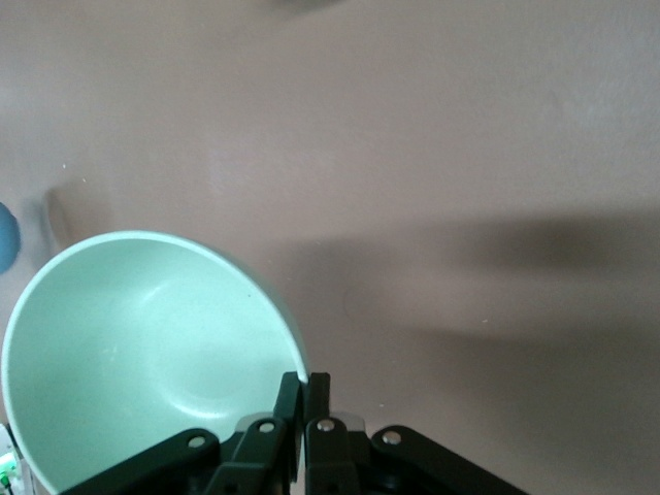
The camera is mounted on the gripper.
need distance the bowl at (145, 351) to the point at (33, 328)
Report lengths in m. A rough figure will do.
0.05 metres
How far from the camera would you say the bowl at (145, 351) is? Report lengths in m. A rough figure will do.
0.20 metres
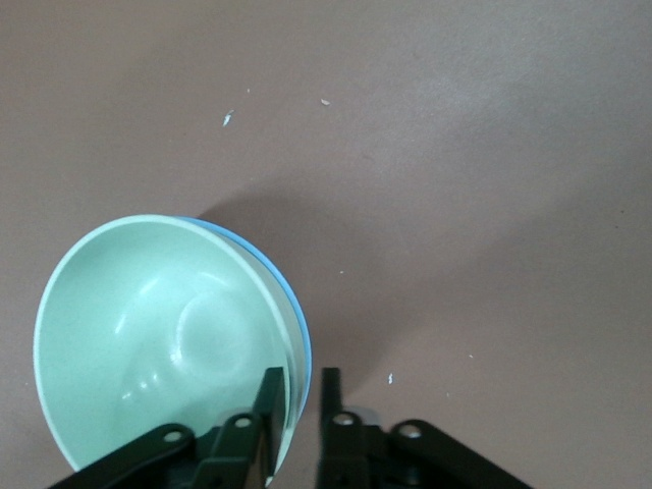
need distance the point at (522, 305) to the point at (308, 70)
Report lengths in m. A rough figure will do.
0.18 metres
How far from the camera would you say the point at (156, 444) is? Report lengths in m. A rough figure will do.
0.11 metres
